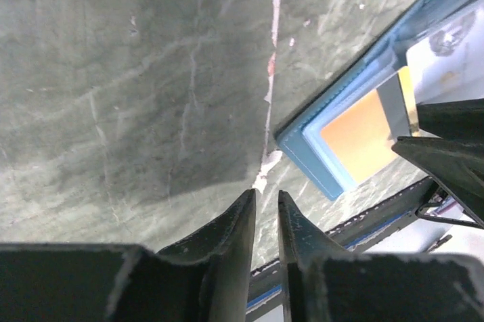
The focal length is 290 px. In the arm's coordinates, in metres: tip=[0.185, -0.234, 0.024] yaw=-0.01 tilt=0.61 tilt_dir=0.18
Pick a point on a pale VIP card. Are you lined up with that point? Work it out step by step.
Pale VIP card: pixel (455, 58)
Going straight down, the gripper lands at: (249, 175)
Gap right in the picture: about 0.114 m
Gap up in the picture: about 0.049 m
Picture right, in the arm's axes = (cos(yaw), sin(yaw)) = (cos(-0.01), sin(-0.01)) = (1.000, -0.010)
Picture up, in the arm's axes = (-sin(yaw), cos(yaw)) = (0.010, 1.000)
Move = gap right * picture right + gap up * picture up = 0.114 * (1.000, -0.010) + 0.049 * (0.010, 1.000) = (0.114, 0.048) m
Target = tip + move = (0.185, -0.234) + (0.114, 0.048) = (0.299, -0.186) m
Length of the move = sqrt(0.114^2 + 0.048^2) = 0.124 m
Lined up (within 0.02 m)? 0.124 >= 0.02, so no
